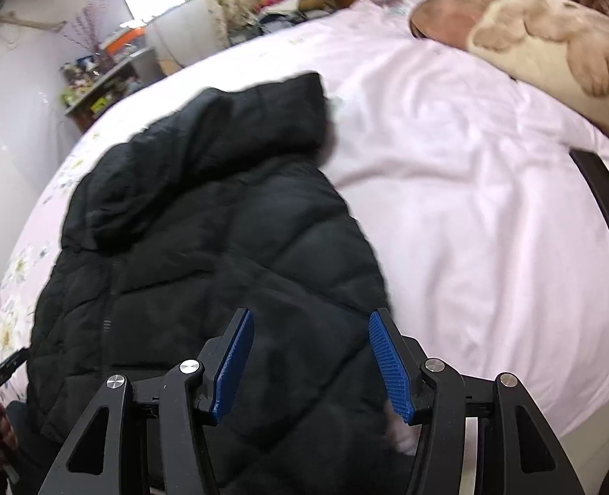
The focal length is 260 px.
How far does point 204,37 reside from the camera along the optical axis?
4.617 ft

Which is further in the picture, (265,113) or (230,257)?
(265,113)

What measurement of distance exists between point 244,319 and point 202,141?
25.9 cm

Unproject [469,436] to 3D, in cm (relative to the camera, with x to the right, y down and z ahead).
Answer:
(9.8, 11.4, 10.5)

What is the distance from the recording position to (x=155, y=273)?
22.5 centimetres

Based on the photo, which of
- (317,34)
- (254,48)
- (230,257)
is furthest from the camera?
(254,48)

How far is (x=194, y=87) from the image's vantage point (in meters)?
0.649

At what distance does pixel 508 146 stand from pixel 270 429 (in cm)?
36.1

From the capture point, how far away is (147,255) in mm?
241

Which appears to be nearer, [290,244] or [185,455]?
[185,455]

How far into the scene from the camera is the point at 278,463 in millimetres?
114

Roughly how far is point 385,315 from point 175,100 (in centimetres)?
81.1

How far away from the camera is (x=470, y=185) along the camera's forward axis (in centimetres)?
21.5

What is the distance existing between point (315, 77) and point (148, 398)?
38.7 cm

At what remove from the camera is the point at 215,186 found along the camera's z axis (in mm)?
264

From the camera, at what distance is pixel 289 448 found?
12.0 cm

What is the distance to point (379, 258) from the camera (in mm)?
202

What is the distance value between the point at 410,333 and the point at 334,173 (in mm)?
182

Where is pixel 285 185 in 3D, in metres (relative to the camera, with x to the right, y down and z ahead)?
(-0.016, -0.051, 0.214)

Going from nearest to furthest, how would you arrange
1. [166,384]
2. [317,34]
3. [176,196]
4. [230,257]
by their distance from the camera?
[166,384] → [230,257] → [176,196] → [317,34]

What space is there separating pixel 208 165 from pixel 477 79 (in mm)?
459

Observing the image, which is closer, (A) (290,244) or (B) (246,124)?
(A) (290,244)

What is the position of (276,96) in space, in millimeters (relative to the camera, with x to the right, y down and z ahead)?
(-36, -194, 299)
